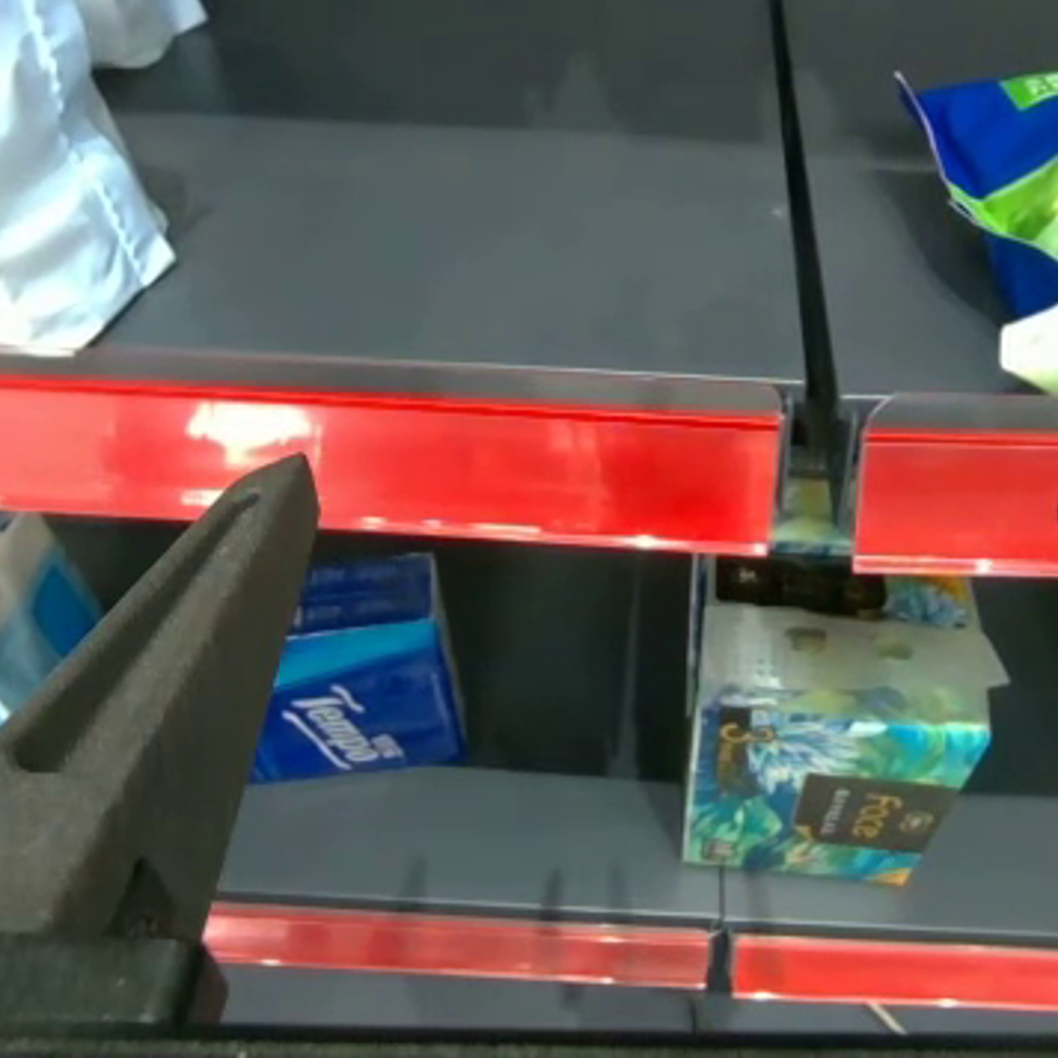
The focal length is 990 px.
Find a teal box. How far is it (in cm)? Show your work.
Location: (839, 699)
Edge pixels: (692, 718), (989, 736)
Size in pixels = √((989 - 692)² + (736 - 718)²) = 298 px
Actual size ≈ 13.3 cm
Depth = focal length · actual size / size in pixels = 990 · 13.3 / 298 = 44.2 cm
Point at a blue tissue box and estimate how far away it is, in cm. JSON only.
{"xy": [364, 702], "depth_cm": 56.4}
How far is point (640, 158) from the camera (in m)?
0.33
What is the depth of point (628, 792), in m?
0.61
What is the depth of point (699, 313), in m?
0.27
